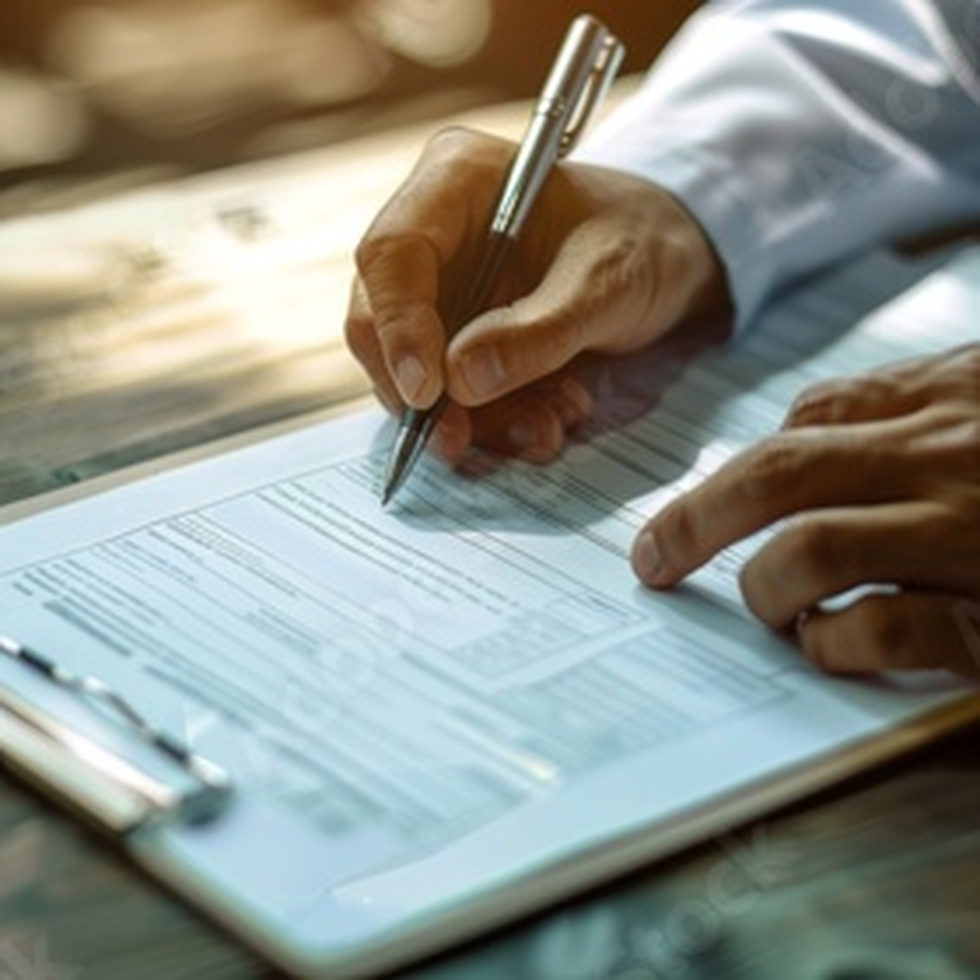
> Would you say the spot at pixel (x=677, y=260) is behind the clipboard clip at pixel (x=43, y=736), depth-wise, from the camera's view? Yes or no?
yes
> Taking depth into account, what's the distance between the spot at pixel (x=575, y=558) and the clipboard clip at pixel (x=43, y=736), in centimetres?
Straight line: 15.2 cm.
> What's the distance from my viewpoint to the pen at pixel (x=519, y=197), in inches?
It's 37.0 in away.
